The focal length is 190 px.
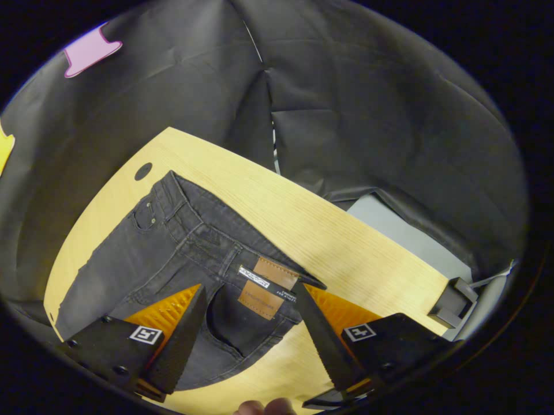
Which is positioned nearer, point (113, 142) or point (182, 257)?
point (182, 257)

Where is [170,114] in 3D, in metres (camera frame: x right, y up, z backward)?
(-0.284, 0.306, -0.392)

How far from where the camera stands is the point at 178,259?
0.188 metres

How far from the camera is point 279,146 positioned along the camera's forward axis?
0.847 metres

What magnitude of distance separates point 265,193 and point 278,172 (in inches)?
32.75

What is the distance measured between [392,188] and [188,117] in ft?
3.452

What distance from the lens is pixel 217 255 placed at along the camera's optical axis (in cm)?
18.5

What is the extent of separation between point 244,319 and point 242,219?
0.129 m

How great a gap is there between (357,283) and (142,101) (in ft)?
1.932

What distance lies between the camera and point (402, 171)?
77.5 centimetres

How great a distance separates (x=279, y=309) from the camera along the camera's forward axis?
0.482ft

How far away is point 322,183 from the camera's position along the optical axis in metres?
1.049

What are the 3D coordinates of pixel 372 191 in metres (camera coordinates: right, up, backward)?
(0.583, 0.114, -1.011)

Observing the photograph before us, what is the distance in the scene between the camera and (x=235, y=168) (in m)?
0.278

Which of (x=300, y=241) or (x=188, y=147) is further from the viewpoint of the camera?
(x=188, y=147)

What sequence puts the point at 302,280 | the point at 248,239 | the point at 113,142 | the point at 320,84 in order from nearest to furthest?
the point at 302,280 → the point at 248,239 → the point at 113,142 → the point at 320,84

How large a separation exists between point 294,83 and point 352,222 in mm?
626

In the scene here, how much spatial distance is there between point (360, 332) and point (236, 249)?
15.1 centimetres

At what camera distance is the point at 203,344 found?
13.0cm

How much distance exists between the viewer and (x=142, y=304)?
0.156 meters

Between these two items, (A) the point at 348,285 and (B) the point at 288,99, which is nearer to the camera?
(A) the point at 348,285

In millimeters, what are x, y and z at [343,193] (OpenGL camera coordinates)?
(411, 99, -1088)

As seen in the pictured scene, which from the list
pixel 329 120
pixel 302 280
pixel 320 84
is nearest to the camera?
pixel 302 280
